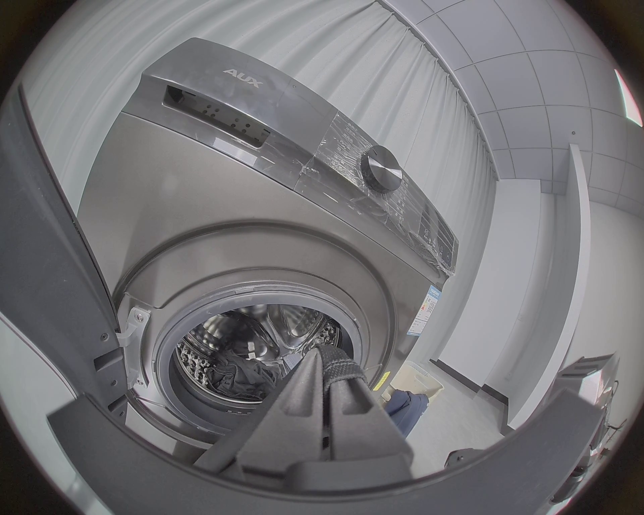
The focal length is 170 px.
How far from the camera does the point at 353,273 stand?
23.0cm

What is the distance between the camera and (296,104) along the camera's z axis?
143mm

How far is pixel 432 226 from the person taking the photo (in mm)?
265

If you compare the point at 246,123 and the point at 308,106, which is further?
the point at 308,106

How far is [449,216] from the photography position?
1.205 meters

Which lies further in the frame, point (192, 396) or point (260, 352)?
point (260, 352)

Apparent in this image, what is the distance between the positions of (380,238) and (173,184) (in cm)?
23.6

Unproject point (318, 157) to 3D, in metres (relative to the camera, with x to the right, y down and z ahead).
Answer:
(-0.004, -0.098, 0.157)

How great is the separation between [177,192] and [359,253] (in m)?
0.207

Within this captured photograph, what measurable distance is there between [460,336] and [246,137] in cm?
263.9

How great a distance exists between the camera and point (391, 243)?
230 millimetres

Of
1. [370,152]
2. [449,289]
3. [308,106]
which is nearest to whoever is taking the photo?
[308,106]

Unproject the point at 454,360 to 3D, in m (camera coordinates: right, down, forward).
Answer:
(1.668, 1.303, 1.641)

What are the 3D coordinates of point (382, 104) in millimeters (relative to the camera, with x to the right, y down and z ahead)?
(345, -870, 763)

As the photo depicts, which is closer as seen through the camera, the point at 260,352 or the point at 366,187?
the point at 366,187

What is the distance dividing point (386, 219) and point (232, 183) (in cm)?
18.1

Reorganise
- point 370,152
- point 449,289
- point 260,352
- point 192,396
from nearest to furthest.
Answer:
point 370,152
point 192,396
point 260,352
point 449,289

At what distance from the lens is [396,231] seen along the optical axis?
22.7 centimetres

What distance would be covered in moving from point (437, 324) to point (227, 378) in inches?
77.02

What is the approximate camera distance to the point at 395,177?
0.633ft

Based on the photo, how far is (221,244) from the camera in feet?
0.518

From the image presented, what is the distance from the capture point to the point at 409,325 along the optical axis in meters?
0.304

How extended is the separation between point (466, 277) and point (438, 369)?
123.5cm
